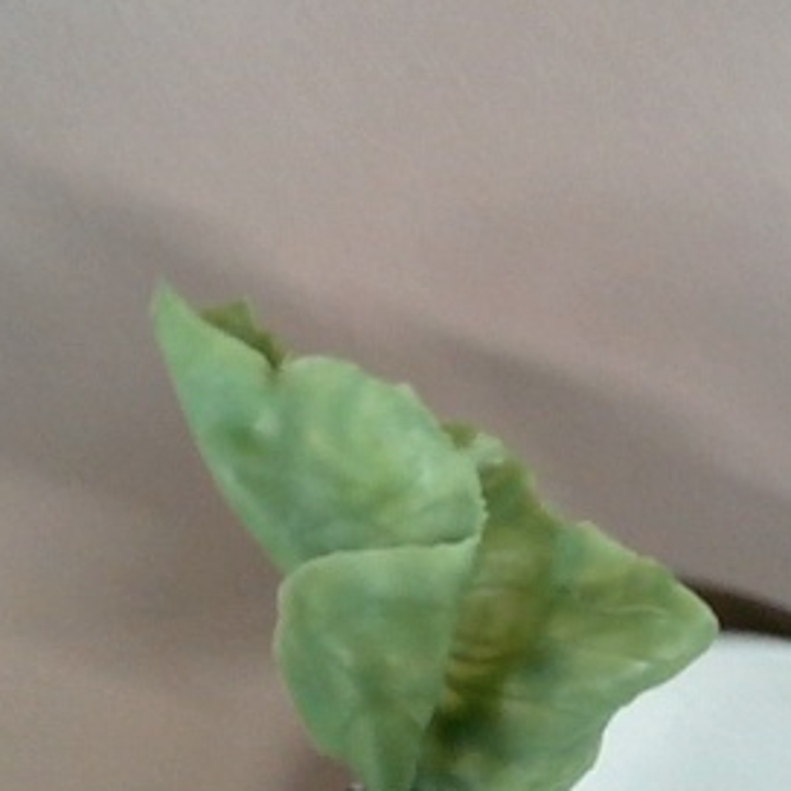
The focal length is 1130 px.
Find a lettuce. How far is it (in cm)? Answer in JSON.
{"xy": [466, 632], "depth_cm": 15.6}
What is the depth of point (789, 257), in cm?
25.2
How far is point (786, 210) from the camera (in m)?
0.25
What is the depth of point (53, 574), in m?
0.28
